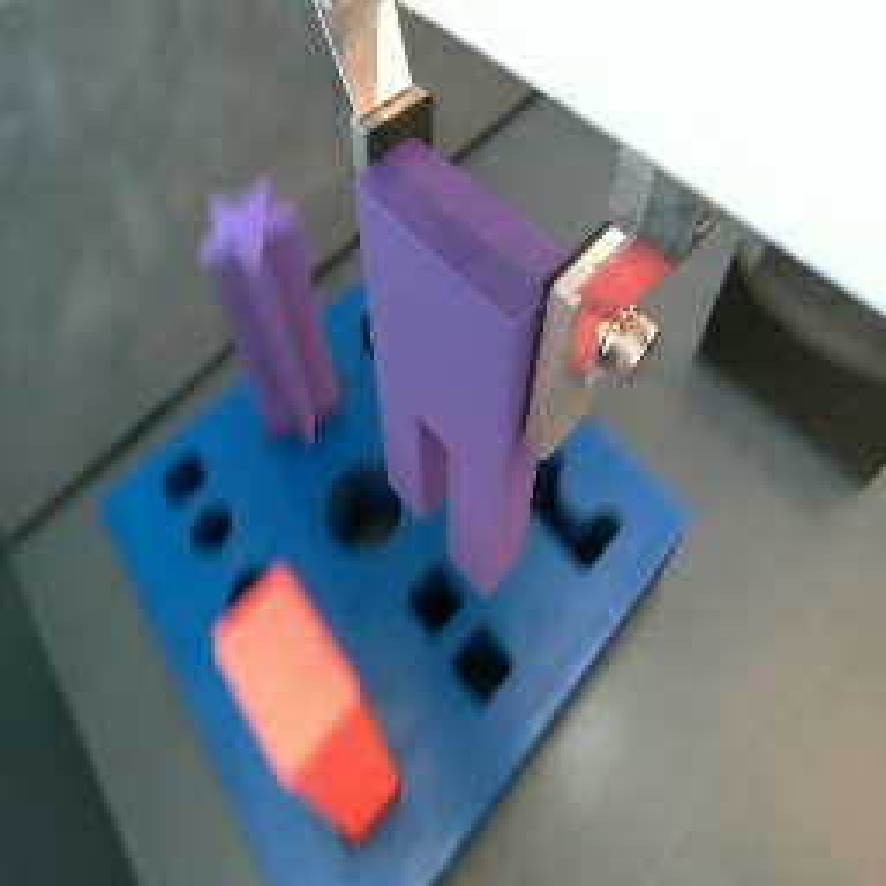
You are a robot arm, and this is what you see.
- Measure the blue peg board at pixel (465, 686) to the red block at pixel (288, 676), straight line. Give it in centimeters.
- 15.5 cm.
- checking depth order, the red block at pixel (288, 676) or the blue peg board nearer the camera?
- The red block.
